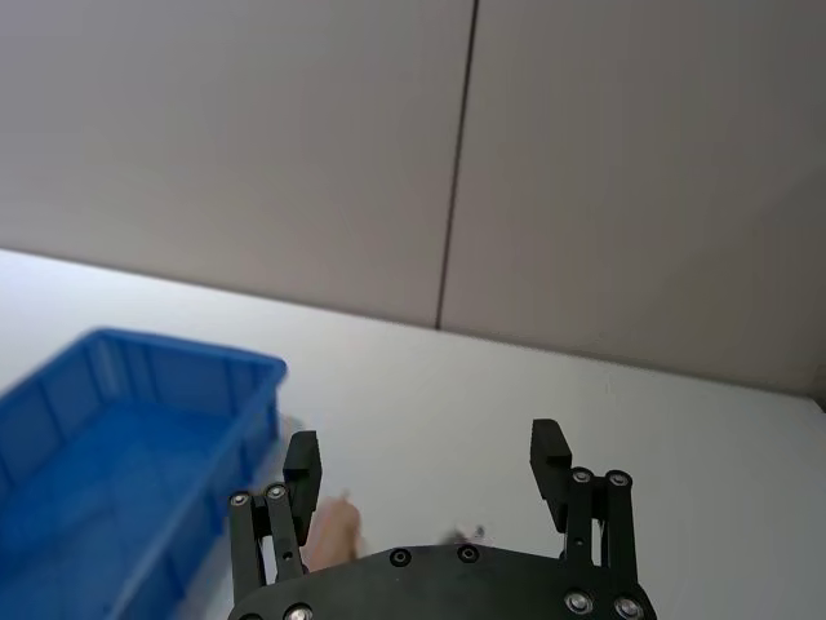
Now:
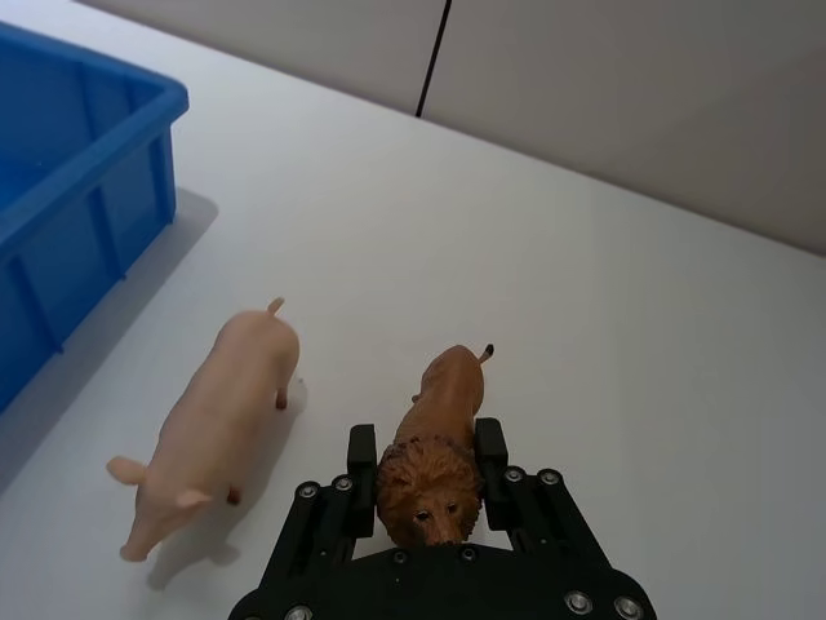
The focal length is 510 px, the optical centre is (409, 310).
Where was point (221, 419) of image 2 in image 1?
[319, 568]
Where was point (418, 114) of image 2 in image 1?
[438, 326]
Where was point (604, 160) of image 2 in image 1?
[582, 342]
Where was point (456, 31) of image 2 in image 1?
[454, 274]
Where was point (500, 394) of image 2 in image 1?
[501, 540]
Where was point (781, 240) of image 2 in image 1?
[743, 383]
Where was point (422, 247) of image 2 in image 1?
[444, 434]
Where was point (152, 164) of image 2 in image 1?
[268, 410]
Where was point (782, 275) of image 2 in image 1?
[741, 416]
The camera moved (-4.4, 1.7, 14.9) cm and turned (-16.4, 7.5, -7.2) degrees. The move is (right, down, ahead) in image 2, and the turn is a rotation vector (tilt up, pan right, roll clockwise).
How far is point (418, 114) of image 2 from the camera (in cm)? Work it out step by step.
Match in image 1: (438, 326)
Lens distortion: small
Corrected for the turn = (438, 326) rotated by (16.4, -7.5, 7.2) degrees = (378, 177)
Parallax in y = 177 − 114 = 63 px
Pixels from centre = 177 − 310 = -133 px
Depth = (focal length × move down − pixels from centre × move ahead) ÷ parallax = (510 × 1.7 − (-133) × 14.9) ÷ 63 = (867 − (-1981.7)) ÷ 63 = 2848.7 ÷ 63 = 45.2 cm
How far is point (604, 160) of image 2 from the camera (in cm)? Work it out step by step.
Match in image 1: (582, 342)
Lens distortion: small
Corrected for the turn = (582, 342) rotated by (16.4, -7.5, 7.2) degrees = (516, 213)
Parallax in x = 516 − 604 = -88 px
Pixels from centre = 516 − 409 = 107 px
Depth = (focal length × move right − pixels from centre × move ahead) ÷ parallax = (510 × (-4.4) − 107 × 14.9) ÷ (-88) = (-2244 − 1594.3) ÷ (-88) = -3838.3 ÷ (-88) = 43.6 cm
